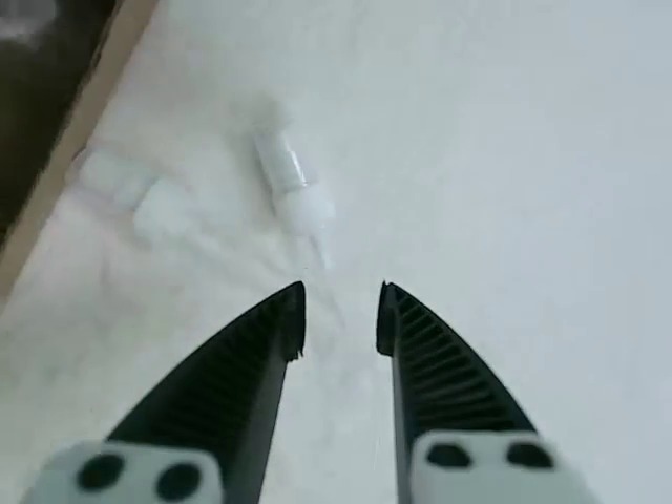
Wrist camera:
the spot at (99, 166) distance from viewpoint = 19.3 centimetres
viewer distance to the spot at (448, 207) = 24.4 centimetres
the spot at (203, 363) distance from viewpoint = 10.6 centimetres
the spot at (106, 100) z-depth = 19.4 centimetres
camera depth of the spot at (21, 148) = 18.2 centimetres
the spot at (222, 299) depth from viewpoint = 21.3 centimetres
